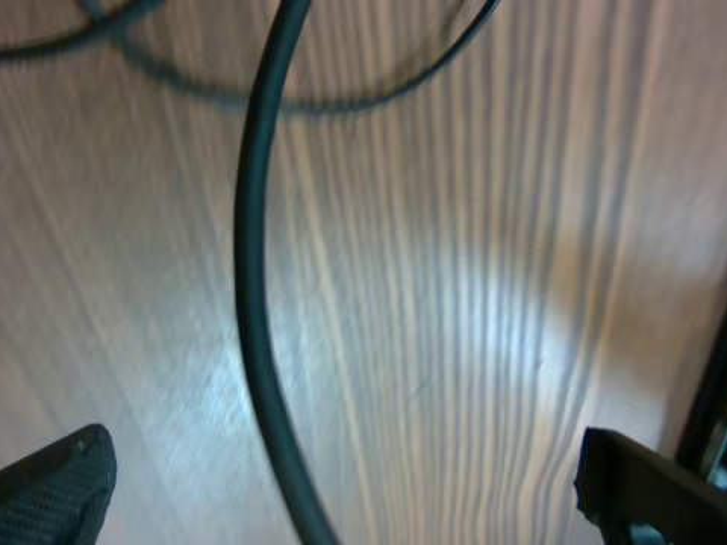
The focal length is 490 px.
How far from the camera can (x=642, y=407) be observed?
316 mm

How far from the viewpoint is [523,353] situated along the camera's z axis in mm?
258

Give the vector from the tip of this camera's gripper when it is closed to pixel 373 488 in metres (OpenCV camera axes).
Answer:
(0.007, 0.087, 0.183)

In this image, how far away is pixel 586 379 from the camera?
284 mm

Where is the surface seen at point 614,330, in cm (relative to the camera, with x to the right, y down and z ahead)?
(13.7, 3.2, 27.0)

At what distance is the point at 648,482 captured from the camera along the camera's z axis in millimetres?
77

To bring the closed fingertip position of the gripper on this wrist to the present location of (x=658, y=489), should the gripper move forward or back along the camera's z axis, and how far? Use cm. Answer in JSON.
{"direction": "back", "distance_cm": 2.0}

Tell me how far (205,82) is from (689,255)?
25.0 centimetres

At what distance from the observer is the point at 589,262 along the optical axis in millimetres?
240

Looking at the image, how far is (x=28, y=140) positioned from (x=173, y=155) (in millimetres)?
42

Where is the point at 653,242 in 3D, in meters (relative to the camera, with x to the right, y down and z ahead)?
(0.144, -0.015, 0.246)

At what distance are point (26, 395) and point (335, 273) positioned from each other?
13.0 cm

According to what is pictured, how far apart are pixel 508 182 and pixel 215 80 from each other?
4.71 inches

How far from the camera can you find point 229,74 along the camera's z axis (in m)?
0.15

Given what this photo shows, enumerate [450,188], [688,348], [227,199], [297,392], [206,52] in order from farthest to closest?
[688,348], [297,392], [450,188], [227,199], [206,52]

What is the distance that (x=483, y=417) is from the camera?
0.27m

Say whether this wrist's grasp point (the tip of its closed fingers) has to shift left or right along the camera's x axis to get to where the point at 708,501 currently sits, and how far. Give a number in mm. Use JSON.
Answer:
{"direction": "right", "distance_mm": 48}

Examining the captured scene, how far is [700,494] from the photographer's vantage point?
0.07 metres

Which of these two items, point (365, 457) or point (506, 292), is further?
point (365, 457)

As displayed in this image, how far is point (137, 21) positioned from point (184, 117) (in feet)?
0.10

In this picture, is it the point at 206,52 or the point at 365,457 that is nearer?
the point at 206,52

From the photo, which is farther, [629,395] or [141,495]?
[629,395]

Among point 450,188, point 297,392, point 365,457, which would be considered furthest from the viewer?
point 365,457

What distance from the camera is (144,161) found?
0.16 m

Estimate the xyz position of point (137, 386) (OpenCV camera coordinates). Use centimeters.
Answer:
(-9.3, 4.7, 20.0)

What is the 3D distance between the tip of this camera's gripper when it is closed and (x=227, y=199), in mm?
109

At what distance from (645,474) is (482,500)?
10.43 inches
